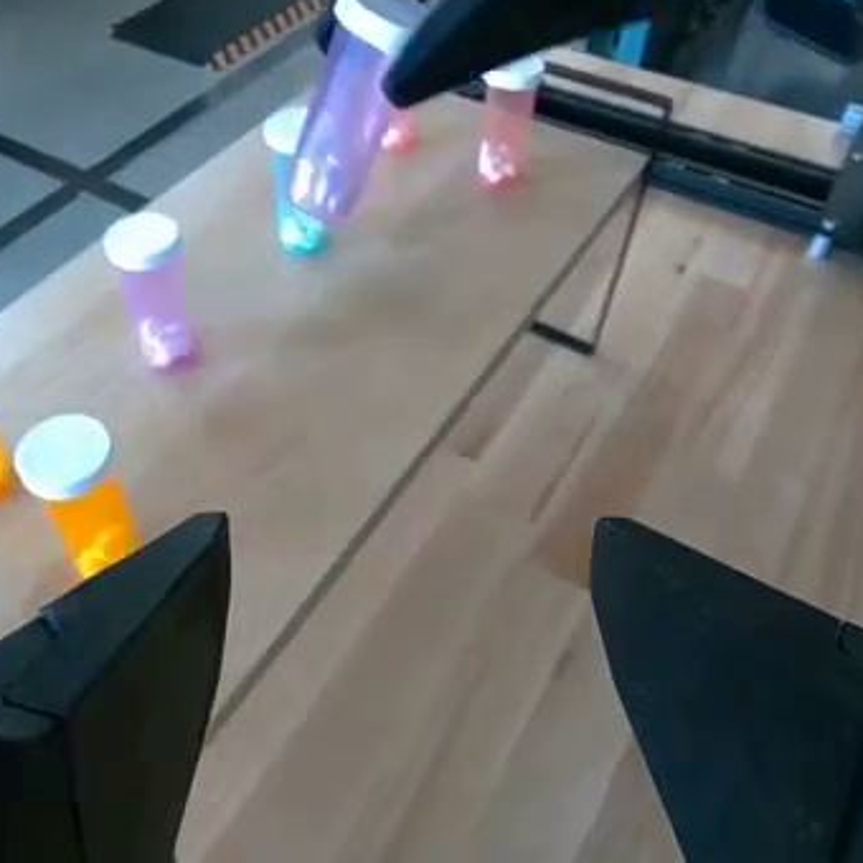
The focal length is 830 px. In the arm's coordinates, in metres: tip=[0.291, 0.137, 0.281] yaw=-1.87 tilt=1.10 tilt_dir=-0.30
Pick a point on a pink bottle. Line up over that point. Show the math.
Pink bottle: at (346, 125)
Where the gripper would land: below the picture
Gap right in the picture ≈ -0.012 m
Gap up in the picture ≈ 0.150 m
Picture right, in the arm's axes = (cos(yaw), sin(yaw)) = (cos(-1.87), sin(-1.87)) = (-0.295, -0.956)
Picture up, in the arm's axes = (-sin(yaw), cos(yaw)) = (0.956, -0.295)
Move = gap right × picture right + gap up × picture up = -0.012 × (-0.295, -0.956) + 0.150 × (0.956, -0.295) = (0.147, -0.033) m
New position = tip + move = (0.291, 0.137) + (0.147, -0.033) = (0.438, 0.104) m
Length of the move = √(0.147² + (-0.033)²) = 0.151 m
Lined up to begin with (within 0.02 m)? 0.151 ≥ 0.02, so no
